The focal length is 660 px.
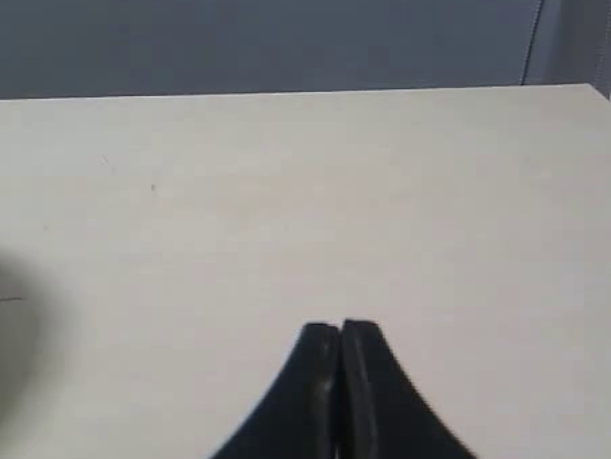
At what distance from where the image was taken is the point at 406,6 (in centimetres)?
88.2

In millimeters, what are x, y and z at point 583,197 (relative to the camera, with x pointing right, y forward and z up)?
(218, 513, 25)

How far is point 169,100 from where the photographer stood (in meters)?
0.661

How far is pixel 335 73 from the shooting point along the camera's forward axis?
92.2cm

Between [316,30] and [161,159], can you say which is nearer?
[161,159]

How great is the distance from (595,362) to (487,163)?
0.736 feet

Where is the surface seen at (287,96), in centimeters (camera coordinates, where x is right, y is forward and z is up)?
(-1.9, 67.1, 13.4)

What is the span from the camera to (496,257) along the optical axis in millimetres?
452

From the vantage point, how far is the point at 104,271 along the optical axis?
1.459ft

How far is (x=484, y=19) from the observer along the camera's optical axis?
0.910 metres

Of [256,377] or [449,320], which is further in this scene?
[449,320]

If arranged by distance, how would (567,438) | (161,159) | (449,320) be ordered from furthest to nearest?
(161,159) > (449,320) > (567,438)

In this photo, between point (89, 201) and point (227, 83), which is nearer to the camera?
point (89, 201)

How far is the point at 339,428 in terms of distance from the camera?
0.094m

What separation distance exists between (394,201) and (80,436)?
0.274m

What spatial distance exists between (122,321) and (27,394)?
0.064 meters

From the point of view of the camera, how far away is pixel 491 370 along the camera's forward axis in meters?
0.371

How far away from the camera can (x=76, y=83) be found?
2.917 feet

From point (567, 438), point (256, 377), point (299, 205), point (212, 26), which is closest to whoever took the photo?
point (567, 438)

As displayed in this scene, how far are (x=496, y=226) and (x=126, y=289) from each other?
0.854ft

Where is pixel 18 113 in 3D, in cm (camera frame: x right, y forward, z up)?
(-26.7, 63.8, 10.9)

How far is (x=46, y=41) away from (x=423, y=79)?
1.659 feet

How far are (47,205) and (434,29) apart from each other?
0.601 meters
